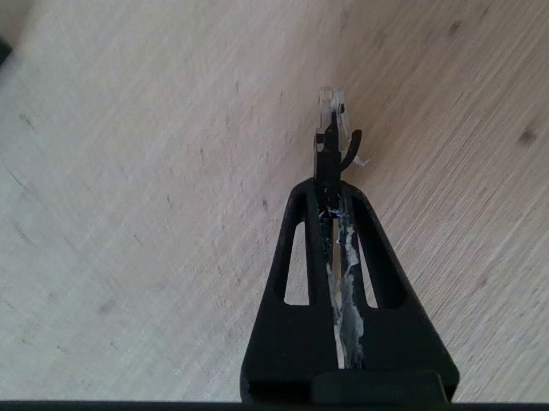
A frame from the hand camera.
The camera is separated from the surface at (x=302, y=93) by 13.4 cm.
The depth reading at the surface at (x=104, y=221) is 13.8 cm.
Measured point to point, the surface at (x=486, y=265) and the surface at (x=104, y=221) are 13.8 cm apart.
